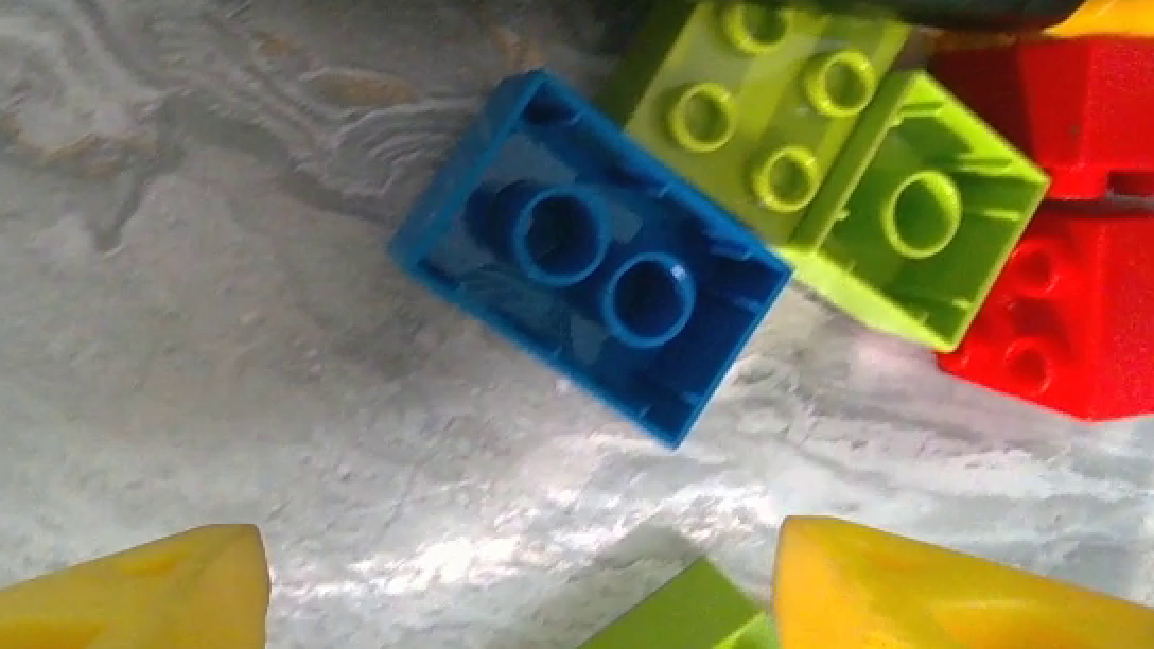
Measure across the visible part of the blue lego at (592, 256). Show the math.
Physical size ~ 3.1 cm
Edges: (530, 350), (656, 161)
Apparent size = sqrt((656 - 530)**2 + (350 - 161)**2) = 227 px
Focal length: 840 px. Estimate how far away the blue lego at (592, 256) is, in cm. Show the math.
Distance from the camera = focal length * physical size / apparent size = 840 * 3.1 / 227 = 11.5 cm
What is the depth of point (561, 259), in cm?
11.5
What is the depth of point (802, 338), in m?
0.149
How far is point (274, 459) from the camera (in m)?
0.127
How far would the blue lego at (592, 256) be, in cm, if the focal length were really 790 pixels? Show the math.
Distance from the camera = focal length * physical size / apparent size = 790 * 3.1 / 227 = 10.8 cm
